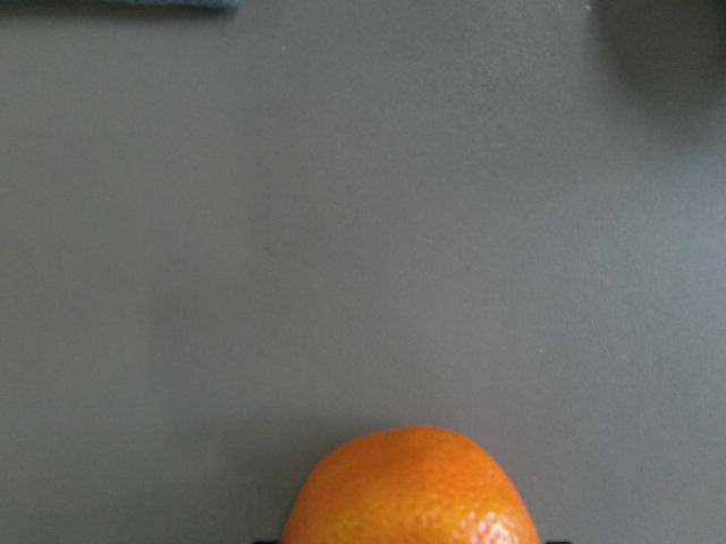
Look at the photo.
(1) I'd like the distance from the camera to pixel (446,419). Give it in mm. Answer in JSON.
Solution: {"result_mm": 175}
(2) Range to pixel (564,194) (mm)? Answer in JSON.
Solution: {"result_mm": 177}
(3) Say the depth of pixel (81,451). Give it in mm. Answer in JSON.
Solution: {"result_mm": 179}
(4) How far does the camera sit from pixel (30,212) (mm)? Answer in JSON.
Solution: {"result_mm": 182}
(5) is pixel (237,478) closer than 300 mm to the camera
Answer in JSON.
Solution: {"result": true}
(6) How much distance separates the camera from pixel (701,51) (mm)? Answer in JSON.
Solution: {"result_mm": 177}
